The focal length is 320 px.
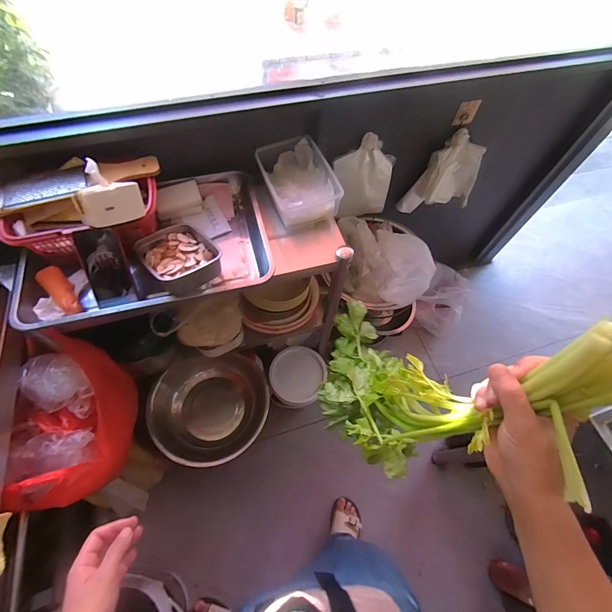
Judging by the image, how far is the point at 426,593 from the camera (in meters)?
1.027

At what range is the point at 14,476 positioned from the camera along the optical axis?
0.576 m

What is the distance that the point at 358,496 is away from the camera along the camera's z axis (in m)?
1.179

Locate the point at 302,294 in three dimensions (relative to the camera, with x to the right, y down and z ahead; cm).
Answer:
(-0.9, -3.4, 91.0)

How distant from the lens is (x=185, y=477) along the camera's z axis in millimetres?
1133

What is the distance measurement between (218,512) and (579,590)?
1.163 meters

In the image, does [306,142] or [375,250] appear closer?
[306,142]

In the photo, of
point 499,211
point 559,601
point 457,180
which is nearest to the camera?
point 559,601

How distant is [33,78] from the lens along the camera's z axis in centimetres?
121.7

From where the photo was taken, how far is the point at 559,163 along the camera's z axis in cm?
116.3

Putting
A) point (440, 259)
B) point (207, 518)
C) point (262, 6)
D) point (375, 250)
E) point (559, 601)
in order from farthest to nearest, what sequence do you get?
point (262, 6)
point (440, 259)
point (207, 518)
point (375, 250)
point (559, 601)

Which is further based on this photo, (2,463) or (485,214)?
(485,214)

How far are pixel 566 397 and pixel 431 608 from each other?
45.97 inches

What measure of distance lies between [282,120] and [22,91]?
105.2cm

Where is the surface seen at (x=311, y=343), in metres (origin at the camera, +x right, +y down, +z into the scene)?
(0.020, 0.142, 1.240)

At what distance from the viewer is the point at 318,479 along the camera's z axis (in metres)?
1.214

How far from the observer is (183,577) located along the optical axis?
3.438ft

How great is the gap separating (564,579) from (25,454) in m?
0.804

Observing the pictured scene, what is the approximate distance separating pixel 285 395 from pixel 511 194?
1.198 m

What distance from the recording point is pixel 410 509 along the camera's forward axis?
3.713 ft

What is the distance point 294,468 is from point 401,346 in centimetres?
67.0

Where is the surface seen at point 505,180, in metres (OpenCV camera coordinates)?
(0.784, -0.495, 1.269)

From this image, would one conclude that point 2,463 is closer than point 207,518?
Yes
